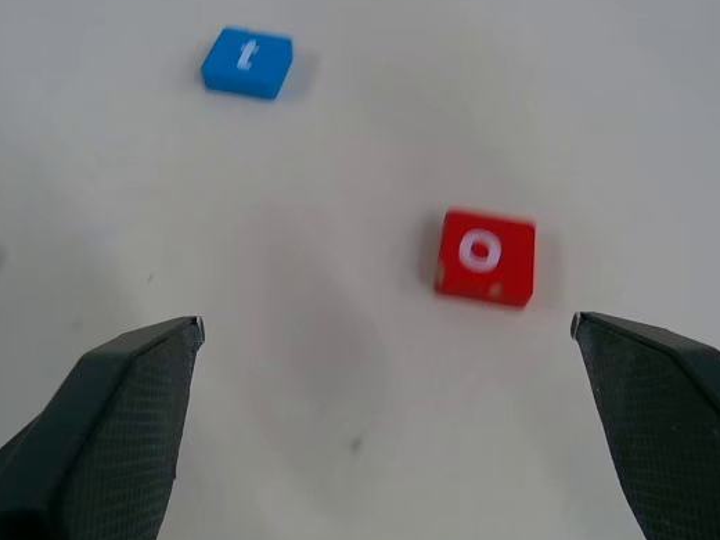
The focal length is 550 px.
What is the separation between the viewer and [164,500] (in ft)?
0.278

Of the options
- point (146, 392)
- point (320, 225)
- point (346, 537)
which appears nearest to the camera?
point (146, 392)

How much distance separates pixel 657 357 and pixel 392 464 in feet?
0.348

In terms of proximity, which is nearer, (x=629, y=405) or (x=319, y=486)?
(x=629, y=405)

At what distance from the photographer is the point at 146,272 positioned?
20.2 cm

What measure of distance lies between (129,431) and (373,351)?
121 mm

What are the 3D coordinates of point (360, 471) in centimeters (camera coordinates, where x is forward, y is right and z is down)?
(16.5, 0.0, 6.2)

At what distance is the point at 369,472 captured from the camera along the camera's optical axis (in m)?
0.165

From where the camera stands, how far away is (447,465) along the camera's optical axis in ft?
0.540

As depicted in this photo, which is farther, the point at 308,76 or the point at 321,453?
the point at 308,76

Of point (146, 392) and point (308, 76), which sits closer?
point (146, 392)

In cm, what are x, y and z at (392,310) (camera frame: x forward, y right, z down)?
(19.4, 1.1, 1.5)

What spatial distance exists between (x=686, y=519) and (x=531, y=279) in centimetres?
12.4

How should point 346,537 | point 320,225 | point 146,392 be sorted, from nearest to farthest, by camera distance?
1. point 146,392
2. point 346,537
3. point 320,225

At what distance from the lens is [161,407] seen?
0.272 feet

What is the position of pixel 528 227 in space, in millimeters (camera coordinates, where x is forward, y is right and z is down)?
(198, 61, -15)

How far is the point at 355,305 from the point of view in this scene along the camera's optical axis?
196mm

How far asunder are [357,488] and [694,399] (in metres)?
0.114

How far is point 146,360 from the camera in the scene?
0.258ft

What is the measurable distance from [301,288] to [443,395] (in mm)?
63

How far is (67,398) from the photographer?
68mm

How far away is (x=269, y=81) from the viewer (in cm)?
24.1
